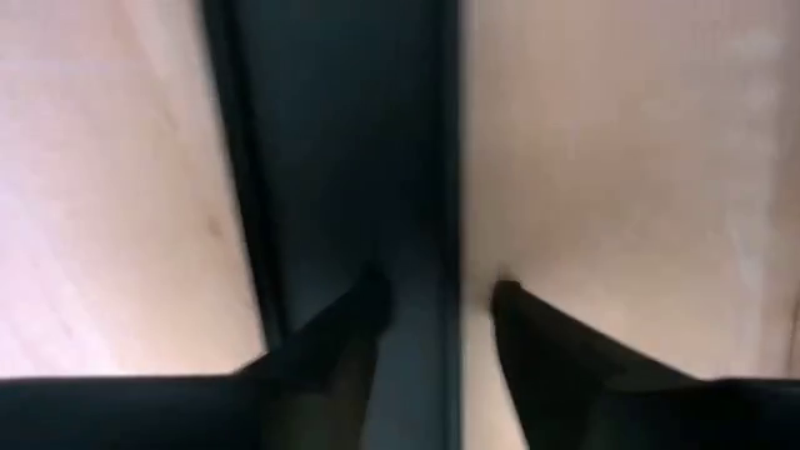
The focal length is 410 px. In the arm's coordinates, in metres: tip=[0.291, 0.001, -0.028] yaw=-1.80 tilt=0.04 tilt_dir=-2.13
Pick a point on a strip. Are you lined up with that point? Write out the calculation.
Strip: pixel (350, 149)
Spot straight below the gripper: (440, 299)
Gap right in the image ≈ -0.022 m
Gap up in the image ≈ 0.040 m
Image right, in the arm's axes = (cos(yaw), sin(yaw)) = (cos(-1.80), sin(-1.80)) = (-0.227, -0.974)
Image up, in the arm's axes = (-sin(yaw), cos(yaw)) = (0.974, -0.227)
Move = gap right × image right + gap up × image up = -0.022 × (-0.227, -0.974) + 0.040 × (0.974, -0.227) = (0.044, 0.012) m
Goal = tip + move = (0.291, 0.001) + (0.044, 0.012) = (0.335, 0.013) m
Distance to move = √(0.044² + 0.012²) = 0.046 m
Lined up (within 0.02 m)? 0.046 ≥ 0.02, so no
